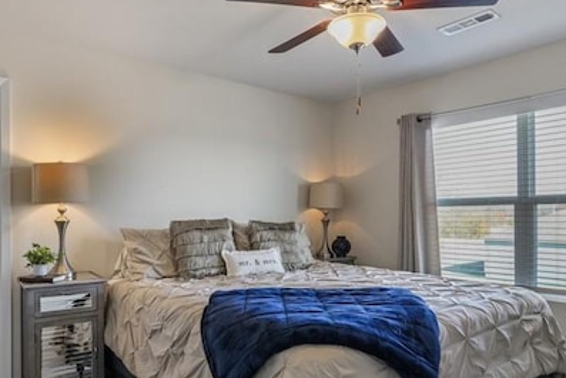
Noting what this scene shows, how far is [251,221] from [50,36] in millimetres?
2038

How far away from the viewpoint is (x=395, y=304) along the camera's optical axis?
200 cm

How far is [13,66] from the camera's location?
3.03 meters

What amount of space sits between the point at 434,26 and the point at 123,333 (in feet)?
9.37

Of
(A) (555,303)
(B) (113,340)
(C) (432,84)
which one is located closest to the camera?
(B) (113,340)

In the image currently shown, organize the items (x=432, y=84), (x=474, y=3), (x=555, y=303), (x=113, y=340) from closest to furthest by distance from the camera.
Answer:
1. (x=474, y=3)
2. (x=113, y=340)
3. (x=555, y=303)
4. (x=432, y=84)

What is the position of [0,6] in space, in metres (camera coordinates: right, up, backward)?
(-1.71, 1.10, -2.70)

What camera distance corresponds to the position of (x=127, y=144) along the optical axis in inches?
139

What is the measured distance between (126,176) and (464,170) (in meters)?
2.87

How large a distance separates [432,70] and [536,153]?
3.65ft

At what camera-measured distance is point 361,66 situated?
3.88 meters

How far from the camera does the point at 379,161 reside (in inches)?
179

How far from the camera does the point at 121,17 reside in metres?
2.88

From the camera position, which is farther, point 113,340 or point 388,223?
point 388,223

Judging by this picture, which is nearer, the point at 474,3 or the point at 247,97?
the point at 474,3

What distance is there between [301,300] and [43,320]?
5.47ft

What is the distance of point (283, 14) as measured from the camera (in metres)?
2.86

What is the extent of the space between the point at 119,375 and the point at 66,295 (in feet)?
2.13

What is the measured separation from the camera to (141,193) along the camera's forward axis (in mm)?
3580

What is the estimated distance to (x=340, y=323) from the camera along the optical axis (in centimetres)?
162

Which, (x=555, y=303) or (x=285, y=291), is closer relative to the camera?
(x=285, y=291)

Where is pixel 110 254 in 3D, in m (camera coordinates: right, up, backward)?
(-1.35, -0.51, -3.37)

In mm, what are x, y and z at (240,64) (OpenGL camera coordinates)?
(-365, 1033, -3781)
